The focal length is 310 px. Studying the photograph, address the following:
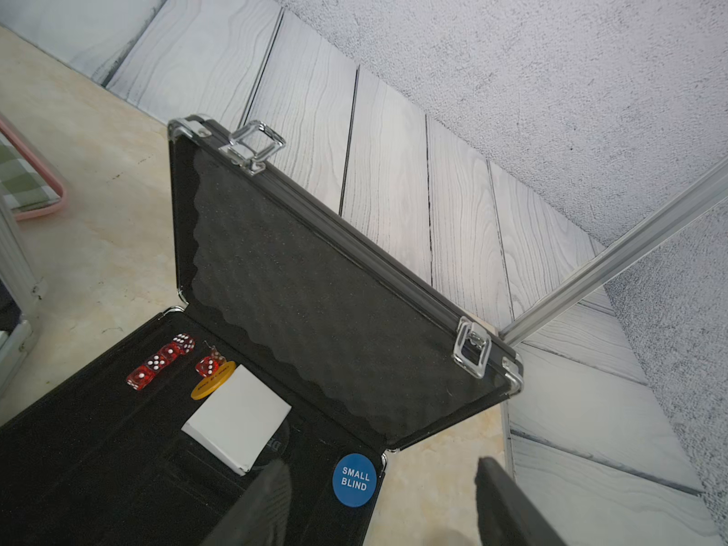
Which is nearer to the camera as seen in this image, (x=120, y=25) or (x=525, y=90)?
(x=525, y=90)

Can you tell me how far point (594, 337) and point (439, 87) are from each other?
0.46 metres

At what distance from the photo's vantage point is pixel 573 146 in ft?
1.50

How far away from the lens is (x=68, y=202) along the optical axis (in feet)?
1.33

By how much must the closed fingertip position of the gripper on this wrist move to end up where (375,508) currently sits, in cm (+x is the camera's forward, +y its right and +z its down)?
(24.0, 0.7, 19.3)

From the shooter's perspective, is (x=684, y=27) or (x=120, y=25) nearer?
(x=684, y=27)

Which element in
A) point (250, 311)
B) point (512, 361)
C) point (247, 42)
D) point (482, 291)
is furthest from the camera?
point (482, 291)

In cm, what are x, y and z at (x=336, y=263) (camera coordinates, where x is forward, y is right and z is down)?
(21.0, -1.8, -0.5)

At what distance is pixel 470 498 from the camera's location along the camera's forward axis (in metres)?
0.39

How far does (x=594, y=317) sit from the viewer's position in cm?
50.0

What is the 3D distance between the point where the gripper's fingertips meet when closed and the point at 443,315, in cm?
12.3

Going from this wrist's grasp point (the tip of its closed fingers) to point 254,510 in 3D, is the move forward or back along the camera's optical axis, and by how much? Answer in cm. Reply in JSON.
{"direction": "back", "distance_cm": 2.1}

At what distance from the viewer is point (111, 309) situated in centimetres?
34.9

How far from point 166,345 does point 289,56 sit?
1.409 ft

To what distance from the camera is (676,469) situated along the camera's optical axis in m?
0.31

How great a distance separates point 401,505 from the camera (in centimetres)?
34.5

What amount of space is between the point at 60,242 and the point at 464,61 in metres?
0.56

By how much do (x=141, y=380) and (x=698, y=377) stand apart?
624mm

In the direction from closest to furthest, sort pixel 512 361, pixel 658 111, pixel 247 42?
pixel 512 361 < pixel 658 111 < pixel 247 42

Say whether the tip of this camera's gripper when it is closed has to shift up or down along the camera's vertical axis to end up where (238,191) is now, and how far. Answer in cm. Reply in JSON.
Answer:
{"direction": "up", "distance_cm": 10.5}

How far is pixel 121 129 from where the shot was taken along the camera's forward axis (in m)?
0.51

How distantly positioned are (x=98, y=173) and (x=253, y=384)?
1.166 feet

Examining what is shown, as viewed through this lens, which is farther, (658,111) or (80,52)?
(80,52)

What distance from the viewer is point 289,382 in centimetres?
33.8

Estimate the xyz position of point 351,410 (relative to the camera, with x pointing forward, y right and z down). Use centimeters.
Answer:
(33.0, -1.2, 14.2)

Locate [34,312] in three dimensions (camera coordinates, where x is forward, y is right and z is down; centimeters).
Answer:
(28.1, -28.0, 3.2)

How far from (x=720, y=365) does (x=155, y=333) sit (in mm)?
641
